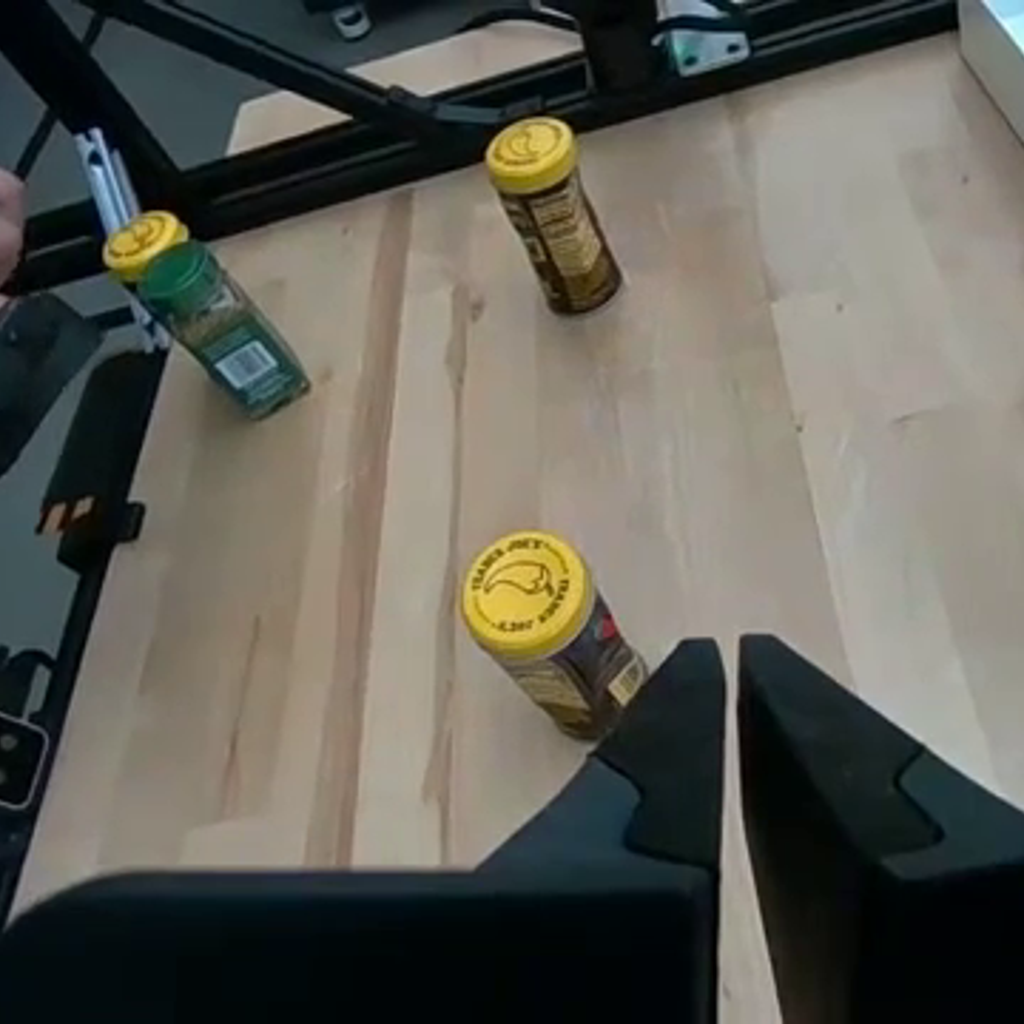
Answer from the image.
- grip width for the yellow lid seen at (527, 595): 4.8cm
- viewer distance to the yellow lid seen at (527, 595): 33.8cm
